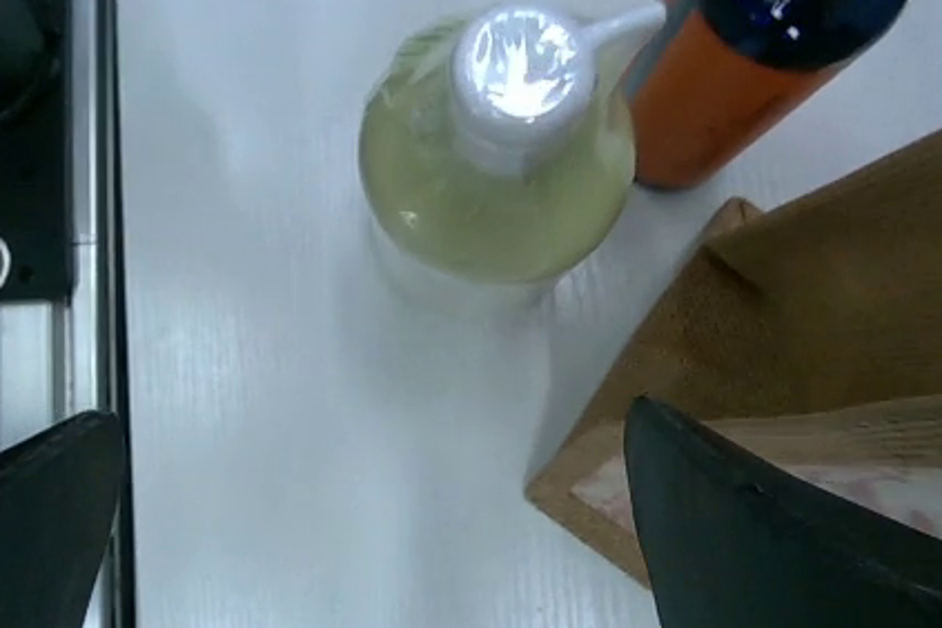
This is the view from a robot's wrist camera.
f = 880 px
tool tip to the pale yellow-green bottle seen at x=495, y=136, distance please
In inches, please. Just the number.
2.7
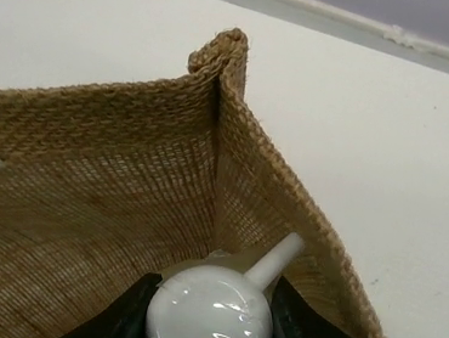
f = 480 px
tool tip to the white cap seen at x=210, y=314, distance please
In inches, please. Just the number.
1.4
